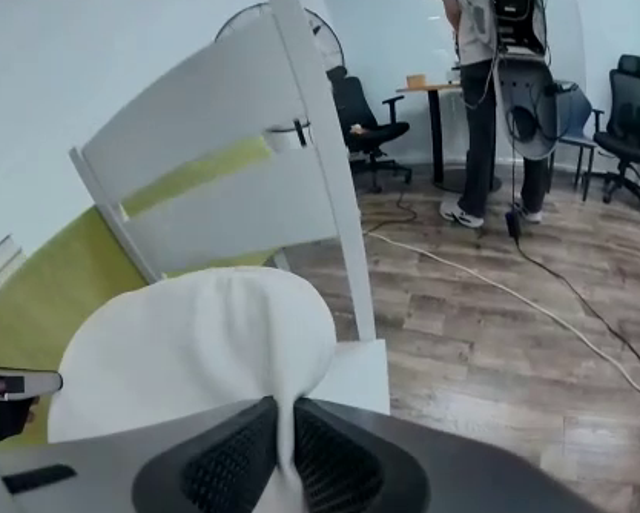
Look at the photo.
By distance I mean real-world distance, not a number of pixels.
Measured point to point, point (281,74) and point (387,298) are 94 cm apart.
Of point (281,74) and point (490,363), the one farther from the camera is point (490,363).
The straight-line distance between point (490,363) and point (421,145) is 233 cm.
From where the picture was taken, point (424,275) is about 106 cm away.
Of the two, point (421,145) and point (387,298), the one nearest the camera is point (387,298).
